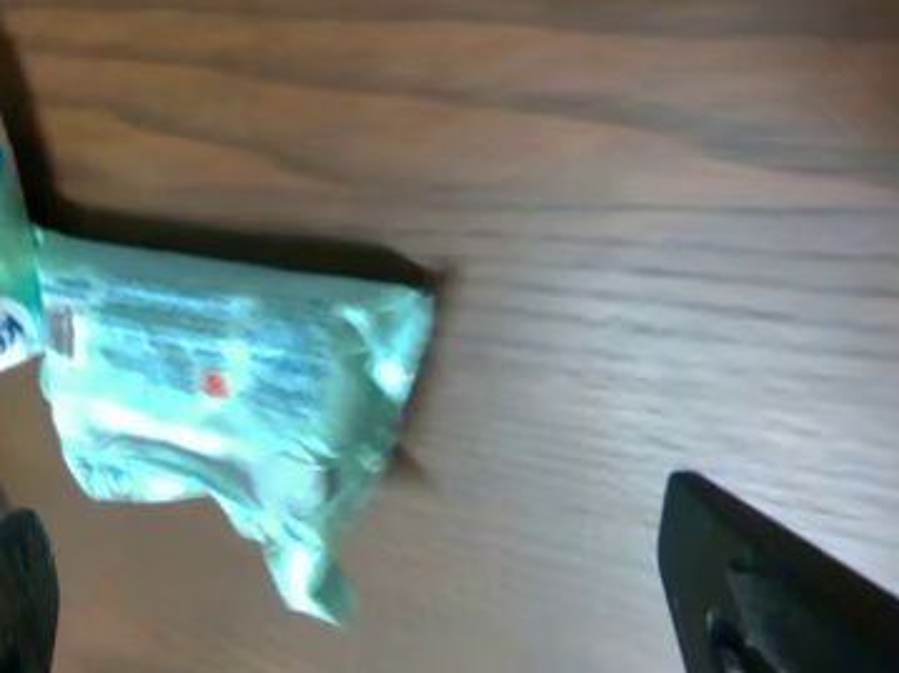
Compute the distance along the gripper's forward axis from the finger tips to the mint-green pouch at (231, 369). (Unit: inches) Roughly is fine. 3 in more.
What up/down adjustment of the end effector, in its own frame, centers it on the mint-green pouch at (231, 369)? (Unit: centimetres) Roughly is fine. Shift 2 cm down.
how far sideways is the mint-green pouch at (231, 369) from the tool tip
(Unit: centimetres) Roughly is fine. About 2 cm left, I think.
